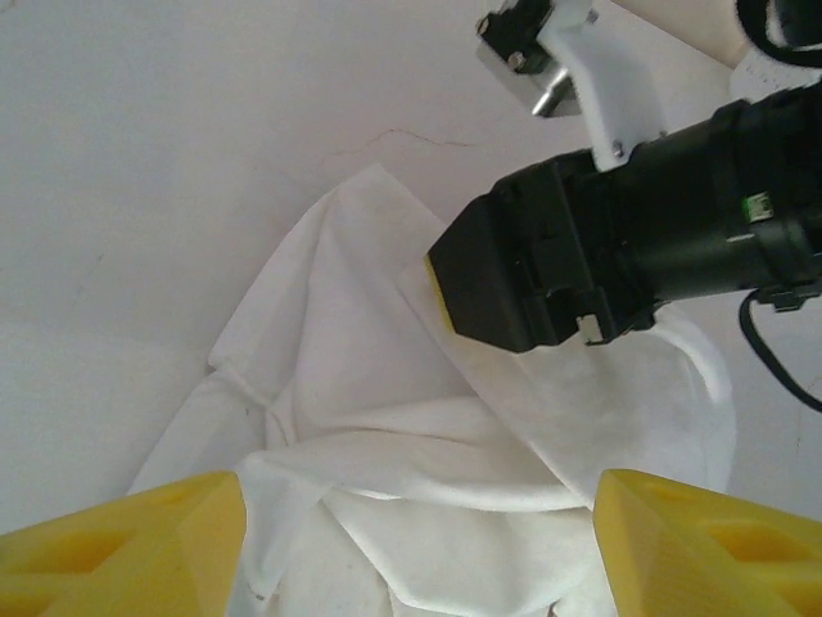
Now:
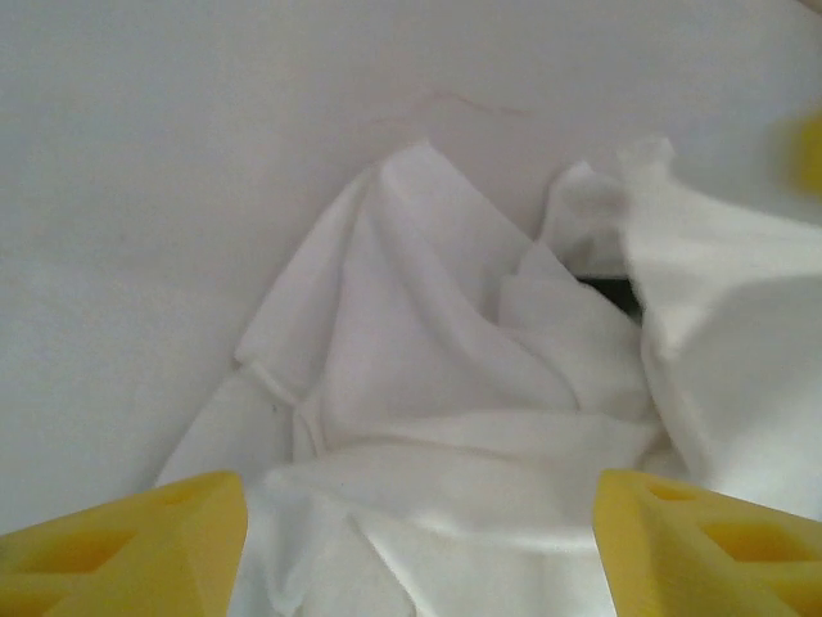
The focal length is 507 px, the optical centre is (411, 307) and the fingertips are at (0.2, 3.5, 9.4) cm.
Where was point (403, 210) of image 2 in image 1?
[363, 225]
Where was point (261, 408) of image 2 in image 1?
[234, 410]
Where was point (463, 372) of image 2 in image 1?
[422, 367]
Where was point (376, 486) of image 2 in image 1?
[348, 462]
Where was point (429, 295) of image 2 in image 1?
[389, 298]
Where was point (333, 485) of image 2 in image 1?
[308, 466]
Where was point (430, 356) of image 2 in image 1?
[392, 355]
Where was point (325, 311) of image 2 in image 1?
[293, 319]
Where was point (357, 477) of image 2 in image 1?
[329, 455]
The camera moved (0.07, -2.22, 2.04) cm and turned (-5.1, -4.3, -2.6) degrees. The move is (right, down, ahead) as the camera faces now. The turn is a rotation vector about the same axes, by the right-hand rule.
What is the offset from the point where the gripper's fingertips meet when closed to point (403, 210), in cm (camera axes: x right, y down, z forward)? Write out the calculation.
Same point in image 1: (363, 225)
Lens distortion: small
Without the rotation = (363, 225) rotated by (5.1, 4.3, 2.6) degrees = (406, 177)
Disparity in y = 177 - 210 = -33 px
Pixels from centre = 177 - 307 = -130 px
Depth = (focal length * move down - pixels from centre * move ahead) / disparity = (507 * (-2.22) - (-130) * 2.04) / (-33) = (-1125.54 - (-265.2)) / (-33) = -860.34 / (-33) = 26.1 cm
Right of the camera = (x - centre x) * depth / focal length = (403 - 411) * 26.1 / 507 = -0.4 cm
Down from the camera = (y - centre y) * depth / focal length = (210 - 307) * 26.1 / 507 = -5.0 cm
From the fingertips = (right, down, depth) - fingertips = (-0.4, -5.0, 26.1) - (0.2, 3.5, 9.4) = (-0.6, -8.5, 16.7) cm
Between the fingers? no
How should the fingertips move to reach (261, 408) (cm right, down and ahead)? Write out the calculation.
Same point in image 1: (234, 410)
Lens distortion: small
Without the rotation = (234, 410) rotated by (5.1, 4.3, 2.6) degrees = (274, 355)
Disparity in y = 355 - 408 = -53 px
Pixels from centre = 355 - 307 = 48 px
Depth = (focal length * move down - pixels from centre * move ahead) / disparity = (507 * (-2.22) - 48 * 2.04) / (-53) = (-1125.54 - 97.92) / (-53) = -1223.46 / (-53) = 23.1 cm
Right of the camera = (x - centre x) * depth / focal length = (261 - 411) * 23.1 / 507 = -6.8 cm
Down from the camera = (y - centre y) * depth / focal length = (408 - 307) * 23.1 / 507 = 4.6 cm
From the fingertips = (right, down, depth) - fingertips = (-6.8, 4.6, 23.1) - (0.2, 3.5, 9.4) = (-7.0, 1.1, 13.7) cm
Between the fingers? no
